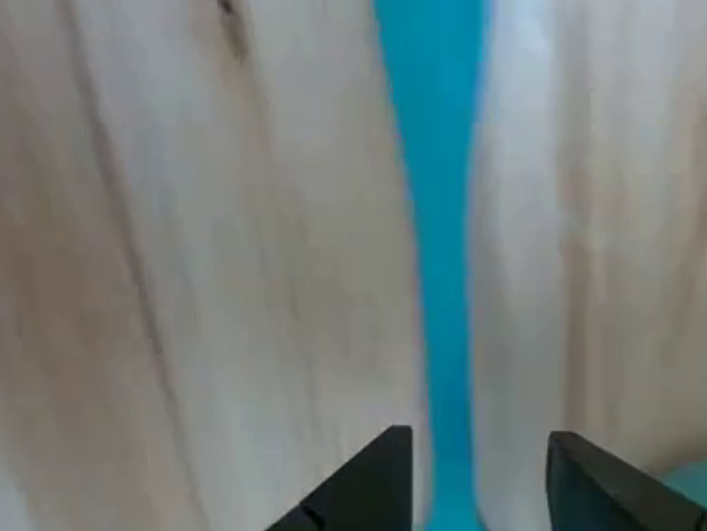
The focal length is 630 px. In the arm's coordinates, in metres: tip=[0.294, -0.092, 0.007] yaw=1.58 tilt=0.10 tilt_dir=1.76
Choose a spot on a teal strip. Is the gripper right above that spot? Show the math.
Teal strip: at (429, 231)
Going straight down, the gripper lands at: (466, 406)
Offset right in the image ≈ -0.009 m
Offset up in the image ≈ 0.036 m
Image right, in the arm's axes = (cos(yaw), sin(yaw)) = (cos(1.58), sin(1.58)) = (-0.009, 1.000)
Image up, in the arm's axes = (-sin(yaw), cos(yaw)) = (-1.000, -0.009)
Move = offset right · image right + offset up · image up = -0.009 · (-0.009, 1.000) + 0.036 · (-1.000, -0.009) = (-0.036, -0.009) m
Goal = tip + move = (0.294, -0.092) + (-0.036, -0.009) = (0.258, -0.101) m
Distance to move = √((-0.036)² + (-0.009)²) = 0.037 m
Lined up (within 0.02 m)? 0.037 ≥ 0.02, so no
